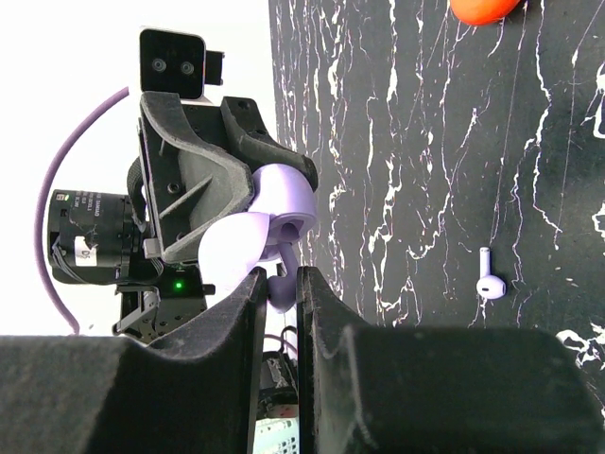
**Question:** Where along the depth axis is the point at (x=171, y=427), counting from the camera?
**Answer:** 4.2 centimeters

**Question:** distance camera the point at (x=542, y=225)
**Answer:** 20.5 centimeters

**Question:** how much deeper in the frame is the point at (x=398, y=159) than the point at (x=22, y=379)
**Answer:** 29.6 centimeters

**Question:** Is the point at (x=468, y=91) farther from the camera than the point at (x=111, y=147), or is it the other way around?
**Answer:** the point at (x=111, y=147)

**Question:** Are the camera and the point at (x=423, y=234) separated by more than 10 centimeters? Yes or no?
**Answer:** yes

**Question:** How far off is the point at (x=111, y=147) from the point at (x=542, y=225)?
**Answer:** 64.0 centimeters

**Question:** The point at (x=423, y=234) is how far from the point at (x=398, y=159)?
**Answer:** 7.0 centimeters

